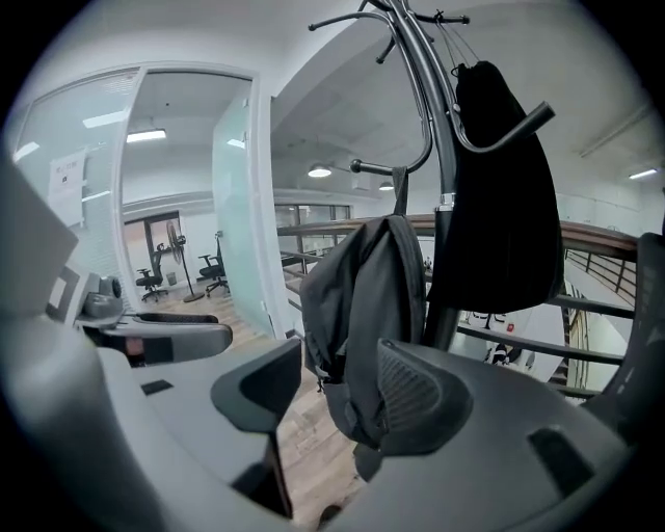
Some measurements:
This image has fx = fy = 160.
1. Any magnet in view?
Nope
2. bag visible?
Yep
